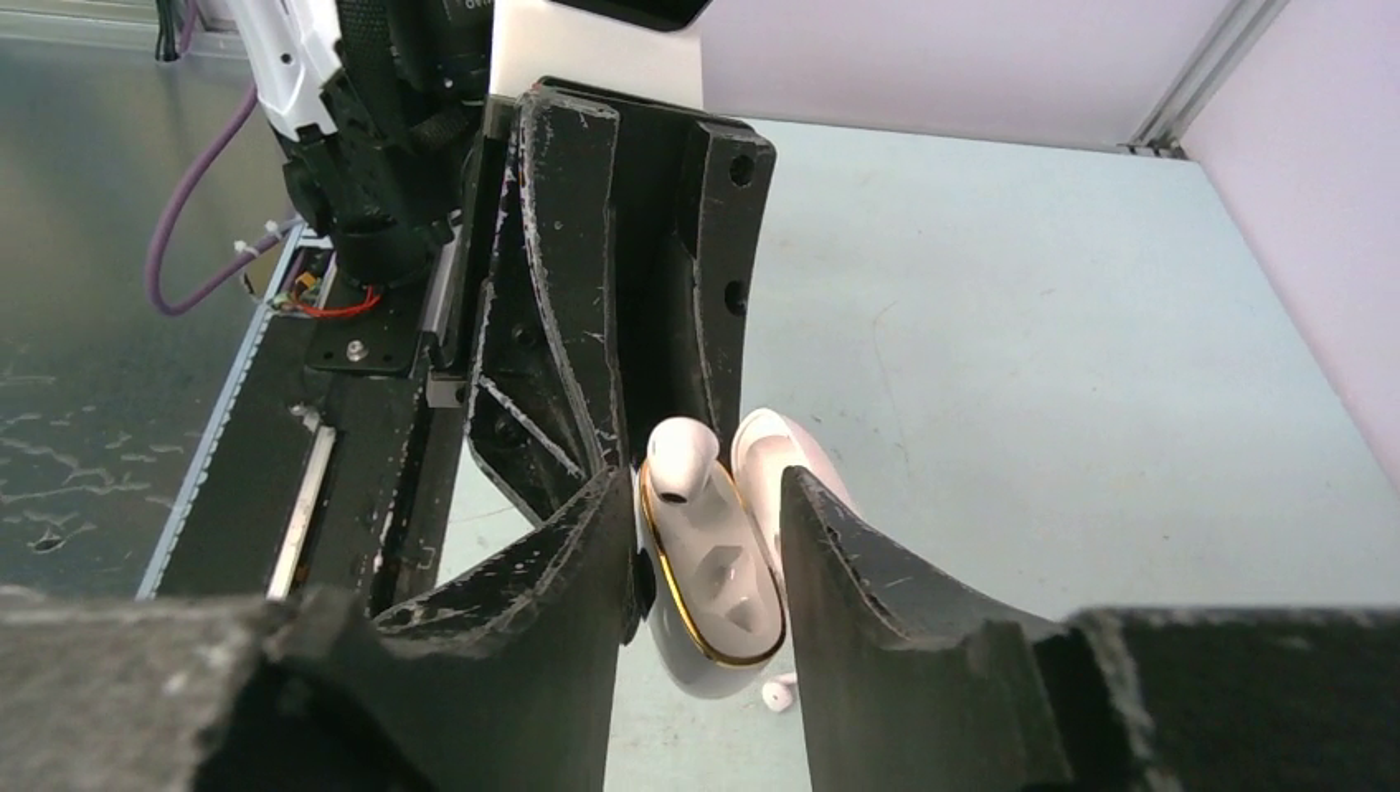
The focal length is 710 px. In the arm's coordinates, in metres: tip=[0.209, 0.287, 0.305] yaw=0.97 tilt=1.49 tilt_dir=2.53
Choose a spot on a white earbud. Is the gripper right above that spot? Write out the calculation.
White earbud: at (682, 444)
Spot straight below the gripper: (702, 482)
Offset right in the picture ≈ -0.005 m
Offset up in the picture ≈ 0.005 m
Picture right, in the arm's axes = (cos(yaw), sin(yaw)) = (cos(0.97), sin(0.97)) = (0.565, 0.825)
Picture up, in the arm's axes = (-sin(yaw), cos(yaw)) = (-0.825, 0.565)
Move = offset right * picture right + offset up * picture up = -0.005 * (0.565, 0.825) + 0.005 * (-0.825, 0.565) = (-0.007, -0.001) m
Target = tip + move = (0.209, 0.287) + (-0.007, -0.001) = (0.202, 0.286) m
Distance to move = sqrt((-0.007)^2 + (-0.001)^2) = 0.007 m
Lined up (within 0.02 m)? 0.007 < 0.02, so yes
